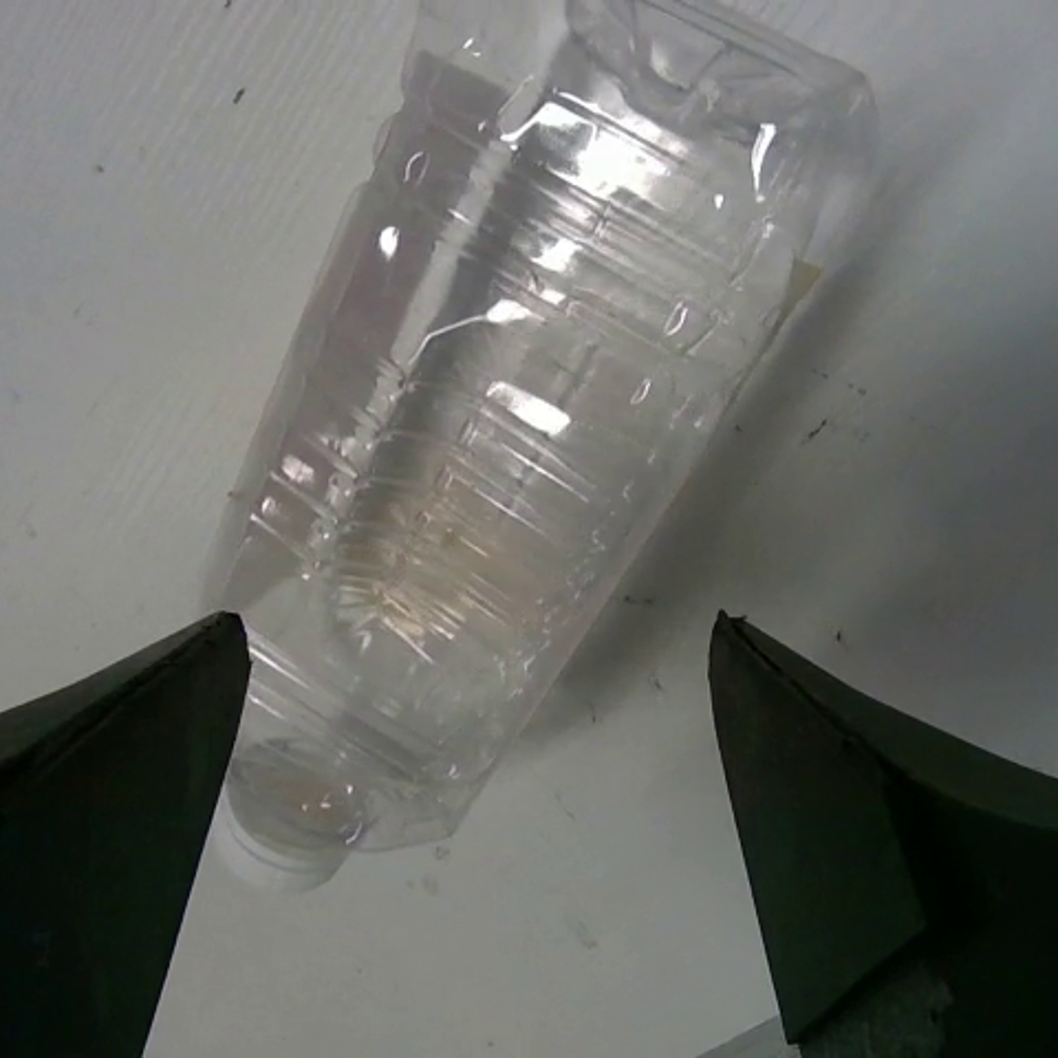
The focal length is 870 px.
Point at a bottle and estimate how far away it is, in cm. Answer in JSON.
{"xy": [605, 199], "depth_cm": 20.9}
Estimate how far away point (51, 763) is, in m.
0.09
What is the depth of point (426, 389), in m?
0.24
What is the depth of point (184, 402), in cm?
26.3
